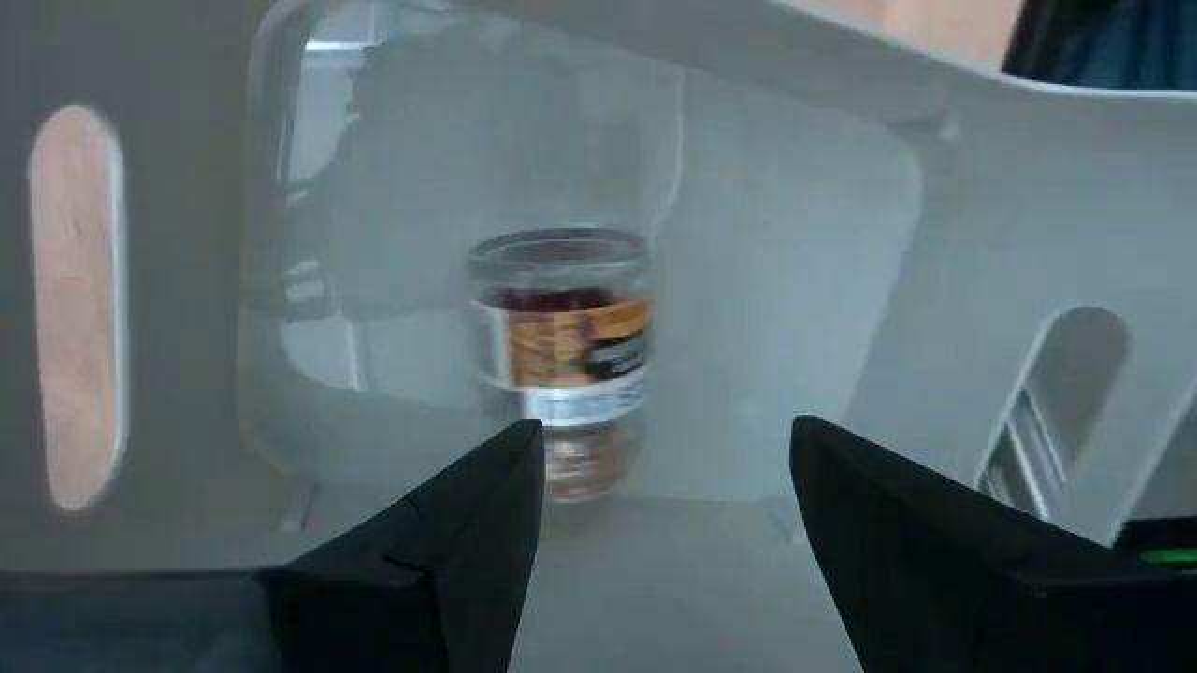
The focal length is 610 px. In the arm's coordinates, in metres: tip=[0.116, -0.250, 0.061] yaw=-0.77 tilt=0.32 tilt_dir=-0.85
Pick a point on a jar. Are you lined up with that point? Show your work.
Jar: at (558, 309)
Where the gripper would land: (580, 347)
Gap right in the image ~ -0.004 m
Gap up in the image ~ 0.009 m
Image right, in the arm's axes = (cos(yaw), sin(yaw)) = (cos(-0.77), sin(-0.77)) = (0.718, -0.696)
Image up, in the arm's axes = (-sin(yaw), cos(yaw)) = (0.696, 0.718)
Move = gap right * image right + gap up * image up = -0.004 * (0.718, -0.696) + 0.009 * (0.696, 0.718) = (0.003, 0.009) m
New position = tip + move = (0.116, -0.250) + (0.003, 0.009) = (0.119, -0.241) m
Length of the move = sqrt(0.003**2 + 0.009**2) = 0.009 m
Lined up (within 0.02 m)? 0.009 < 0.02, so yes
